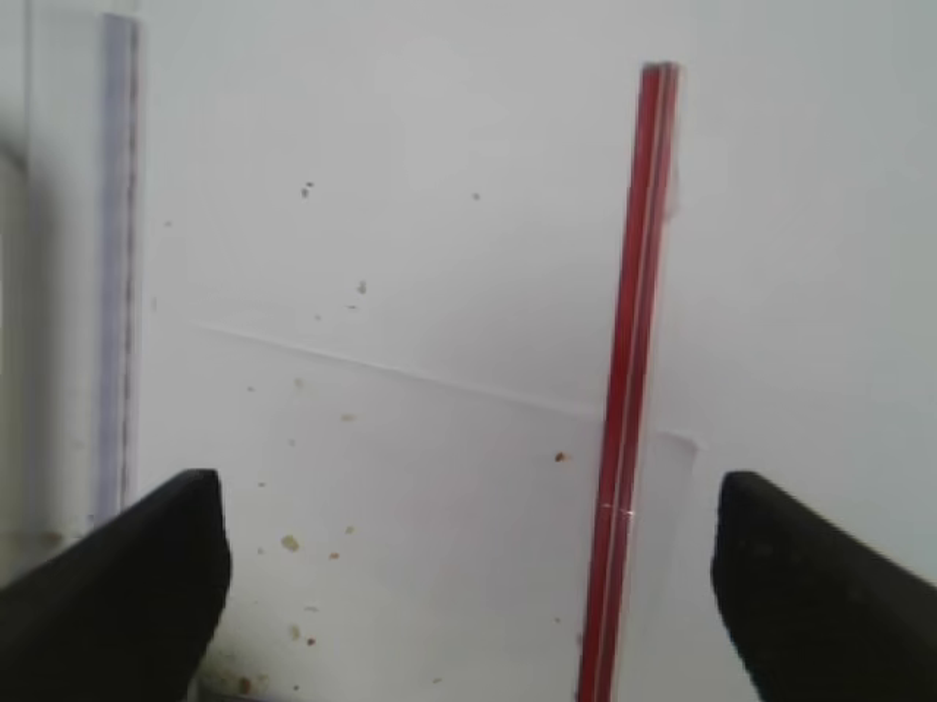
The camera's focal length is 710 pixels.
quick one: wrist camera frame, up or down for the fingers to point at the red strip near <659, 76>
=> In the camera picture, the jaws need to travel toward the red strip near <659, 76> by going up.
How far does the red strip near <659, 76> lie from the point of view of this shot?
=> In camera coordinates, the red strip near <659, 76> has a depth of 20.4 cm.
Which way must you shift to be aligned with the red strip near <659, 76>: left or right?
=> To bring the tool in line with the red strip near <659, 76>, nudge it right.
